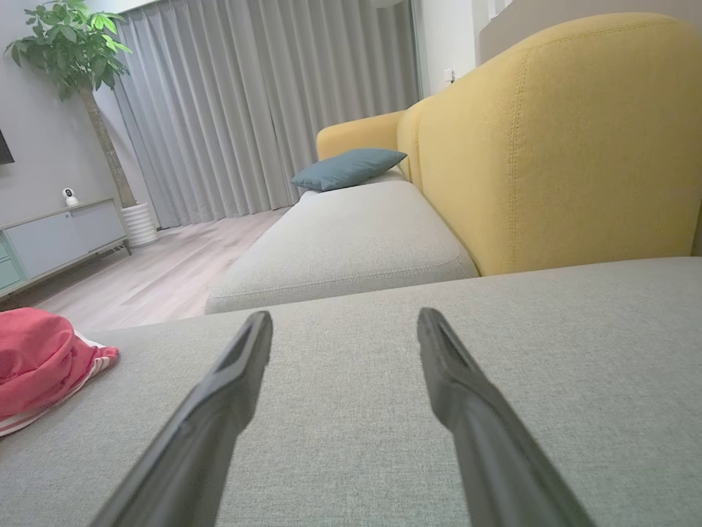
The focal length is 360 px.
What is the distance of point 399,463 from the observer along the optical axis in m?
0.220

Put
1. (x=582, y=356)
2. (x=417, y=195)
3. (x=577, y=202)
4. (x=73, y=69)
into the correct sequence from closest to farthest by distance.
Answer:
(x=582, y=356) < (x=577, y=202) < (x=417, y=195) < (x=73, y=69)

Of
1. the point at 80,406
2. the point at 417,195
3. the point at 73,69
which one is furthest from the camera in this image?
the point at 73,69

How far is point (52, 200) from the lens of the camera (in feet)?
8.923

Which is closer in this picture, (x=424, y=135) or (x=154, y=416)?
(x=154, y=416)

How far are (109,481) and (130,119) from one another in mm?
4401

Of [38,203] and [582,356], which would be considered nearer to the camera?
[582,356]

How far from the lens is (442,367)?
84mm

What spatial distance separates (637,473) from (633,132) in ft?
1.626

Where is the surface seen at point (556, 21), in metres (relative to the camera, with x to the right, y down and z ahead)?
(0.528, -0.620, 0.966)

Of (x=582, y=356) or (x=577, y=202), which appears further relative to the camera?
(x=577, y=202)

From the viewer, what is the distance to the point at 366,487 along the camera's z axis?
0.685 ft

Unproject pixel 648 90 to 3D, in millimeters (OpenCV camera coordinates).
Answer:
(400, -233, 499)

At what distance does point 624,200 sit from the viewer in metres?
0.542

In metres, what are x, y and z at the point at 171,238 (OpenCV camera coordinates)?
(-1.719, -0.234, 3.418)

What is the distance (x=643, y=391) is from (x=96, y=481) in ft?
1.313

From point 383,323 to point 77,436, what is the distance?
12.03 inches

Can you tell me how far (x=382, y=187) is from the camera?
150.8 cm

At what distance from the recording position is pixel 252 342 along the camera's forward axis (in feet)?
0.304

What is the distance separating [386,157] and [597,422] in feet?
5.606

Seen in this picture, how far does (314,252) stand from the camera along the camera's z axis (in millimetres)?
775

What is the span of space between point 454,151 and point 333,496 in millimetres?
812

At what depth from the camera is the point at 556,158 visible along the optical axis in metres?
0.535
